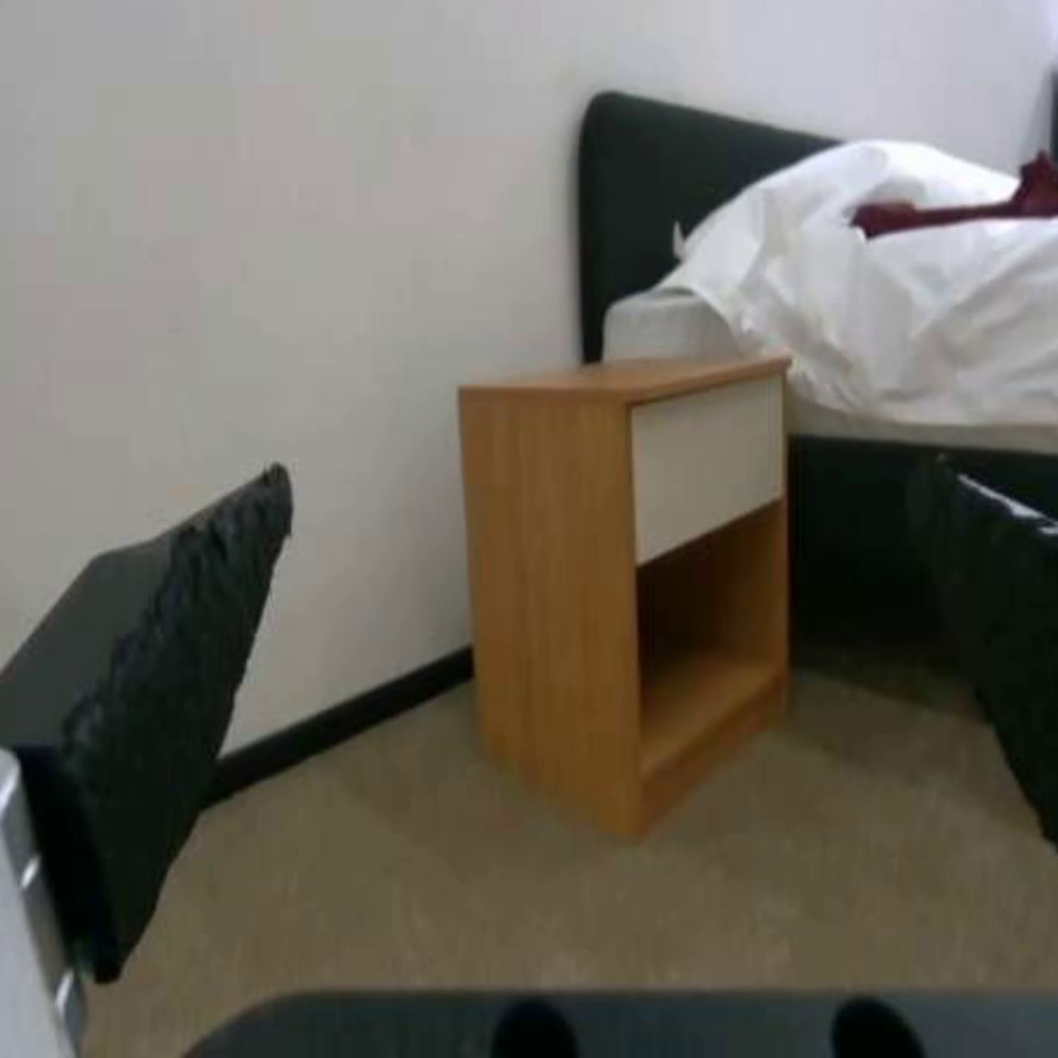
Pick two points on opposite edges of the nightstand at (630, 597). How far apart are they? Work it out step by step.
True span ≈ 49.2 cm
Edge pixels: (471, 600), (784, 596)
Apparent span = √((784 − 471)² + (600 − 596)²) = 313 px
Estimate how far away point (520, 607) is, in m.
1.087
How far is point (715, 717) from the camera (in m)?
1.111
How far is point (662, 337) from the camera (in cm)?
134.5
